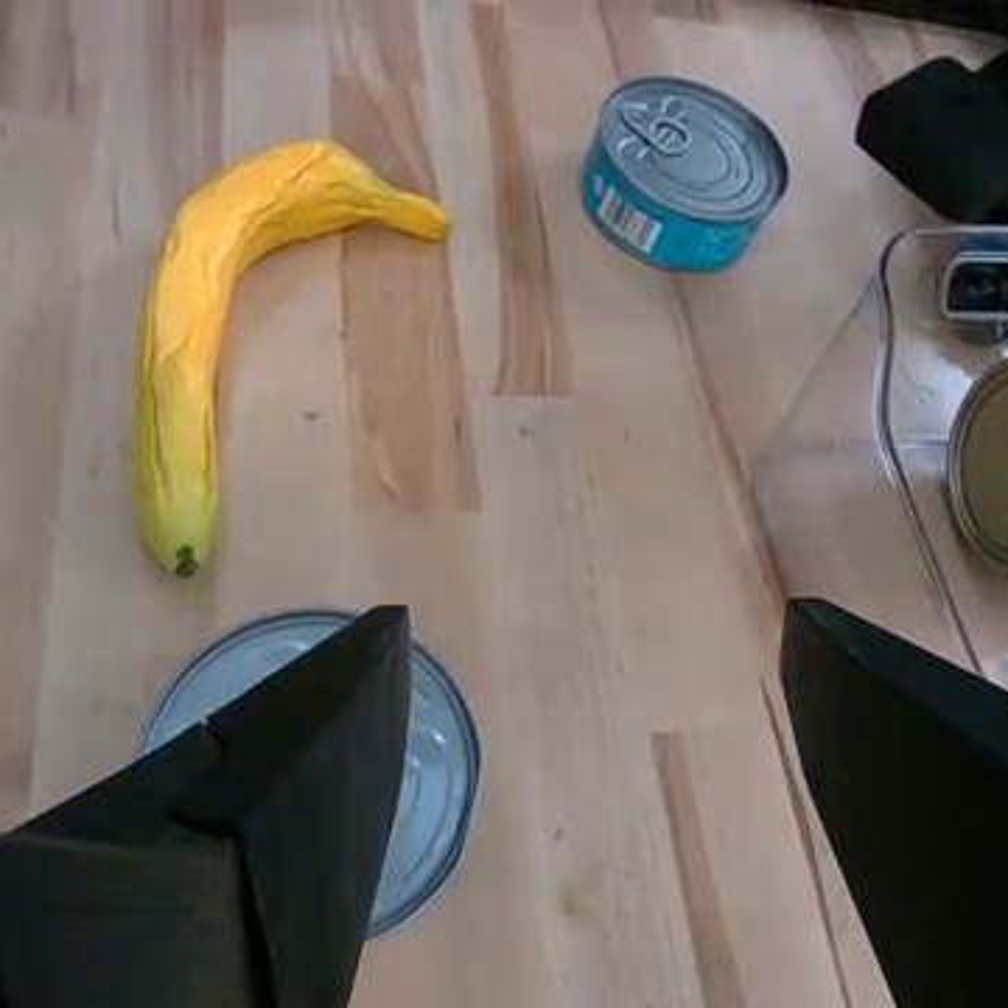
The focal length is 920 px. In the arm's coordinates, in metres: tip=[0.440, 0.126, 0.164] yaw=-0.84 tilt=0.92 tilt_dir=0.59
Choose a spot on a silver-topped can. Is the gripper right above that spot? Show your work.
Silver-topped can: pixel (435, 779)
Where the gripper would land: (457, 877)
Gap right in the picture ≈ -0.010 m
Gap up in the picture ≈ 0.019 m
Picture right, in the arm's axes = (cos(yaw), sin(yaw)) = (cos(-0.84), sin(-0.84)) = (0.667, -0.745)
Picture up, in the arm's axes = (-sin(yaw), cos(yaw)) = (0.745, 0.667)
Move = gap right · picture right + gap up · picture up = -0.010 · (0.667, -0.745) + 0.019 · (0.745, 0.667) = (0.007, 0.020) m
Goal = tip + move = (0.440, 0.126) + (0.007, 0.020) = (0.447, 0.146) m
Distance to move = √(0.007² + 0.020²) = 0.021 m
Lined up (within 0.02 m)? 0.021 ≥ 0.02, so no
